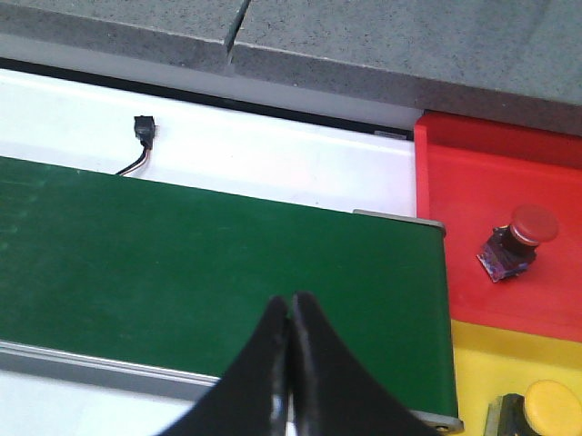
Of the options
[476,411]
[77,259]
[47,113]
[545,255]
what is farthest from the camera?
[47,113]

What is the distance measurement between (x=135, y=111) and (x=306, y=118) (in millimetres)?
200

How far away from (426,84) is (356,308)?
25.6 cm

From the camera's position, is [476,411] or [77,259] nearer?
[77,259]

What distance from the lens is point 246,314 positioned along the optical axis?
315 millimetres

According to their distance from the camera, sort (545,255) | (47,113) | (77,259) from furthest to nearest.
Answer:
1. (47,113)
2. (545,255)
3. (77,259)

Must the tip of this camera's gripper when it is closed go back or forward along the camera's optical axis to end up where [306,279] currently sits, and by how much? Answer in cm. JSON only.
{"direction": "forward", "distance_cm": 21.9}

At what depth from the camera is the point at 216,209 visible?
0.365 metres

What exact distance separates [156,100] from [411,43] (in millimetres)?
297

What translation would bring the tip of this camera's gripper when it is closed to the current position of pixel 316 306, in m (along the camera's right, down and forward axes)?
(0.004, -0.009, -0.014)

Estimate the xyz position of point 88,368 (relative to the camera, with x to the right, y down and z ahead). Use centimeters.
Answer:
(-13.2, 10.7, 30.0)

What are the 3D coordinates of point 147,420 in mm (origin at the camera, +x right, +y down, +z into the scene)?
(-103, 157, 333)

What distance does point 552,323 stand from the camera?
1.321 feet

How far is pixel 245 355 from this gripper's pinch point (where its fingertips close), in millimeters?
36

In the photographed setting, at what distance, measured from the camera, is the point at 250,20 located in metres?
0.486

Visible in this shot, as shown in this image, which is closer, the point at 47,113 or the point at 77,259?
the point at 77,259

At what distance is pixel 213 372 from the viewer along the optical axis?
29.0 cm

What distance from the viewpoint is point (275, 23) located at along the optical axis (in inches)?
19.14

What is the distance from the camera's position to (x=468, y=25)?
1.696 feet

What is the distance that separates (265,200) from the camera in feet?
1.228

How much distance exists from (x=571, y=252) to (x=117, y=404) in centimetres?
44.0

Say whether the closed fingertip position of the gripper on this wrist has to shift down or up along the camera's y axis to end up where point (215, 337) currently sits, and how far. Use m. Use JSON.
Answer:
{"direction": "down", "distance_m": 0.056}

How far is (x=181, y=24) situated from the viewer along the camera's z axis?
467 millimetres

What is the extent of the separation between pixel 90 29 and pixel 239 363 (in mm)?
486

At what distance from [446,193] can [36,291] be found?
393mm

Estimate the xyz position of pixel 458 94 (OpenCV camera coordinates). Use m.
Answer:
(0.175, -0.116, 0.461)

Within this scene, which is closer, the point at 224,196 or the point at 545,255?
the point at 224,196
